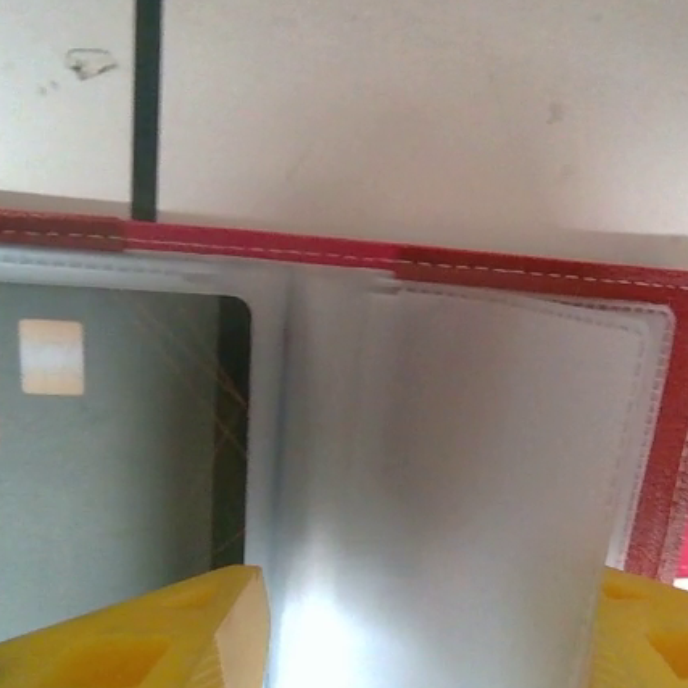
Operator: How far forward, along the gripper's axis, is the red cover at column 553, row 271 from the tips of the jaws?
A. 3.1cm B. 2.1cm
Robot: A
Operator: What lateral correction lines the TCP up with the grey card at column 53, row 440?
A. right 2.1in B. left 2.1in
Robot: B
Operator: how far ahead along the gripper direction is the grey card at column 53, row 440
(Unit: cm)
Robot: 1.4cm
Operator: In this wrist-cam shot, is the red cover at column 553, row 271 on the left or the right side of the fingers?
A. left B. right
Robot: B
